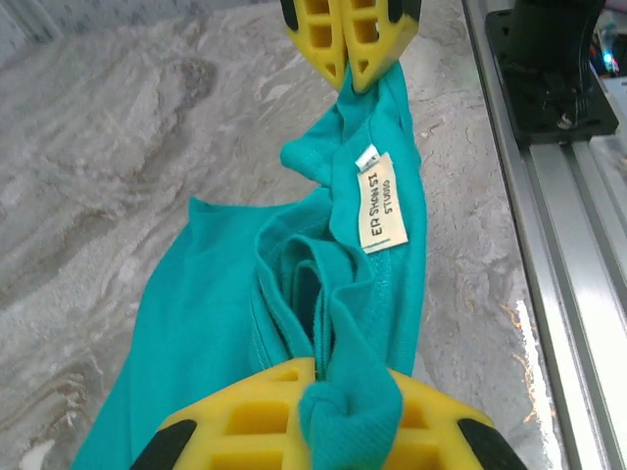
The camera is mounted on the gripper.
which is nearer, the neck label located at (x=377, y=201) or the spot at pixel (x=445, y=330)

neck label located at (x=377, y=201)

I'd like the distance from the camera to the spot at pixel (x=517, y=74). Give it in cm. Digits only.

33.4

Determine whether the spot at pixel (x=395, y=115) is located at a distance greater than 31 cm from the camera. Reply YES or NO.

NO

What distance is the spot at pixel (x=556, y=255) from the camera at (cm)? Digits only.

24.1

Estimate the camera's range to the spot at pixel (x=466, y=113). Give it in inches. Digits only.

13.1

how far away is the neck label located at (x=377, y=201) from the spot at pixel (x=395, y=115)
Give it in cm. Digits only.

5.0

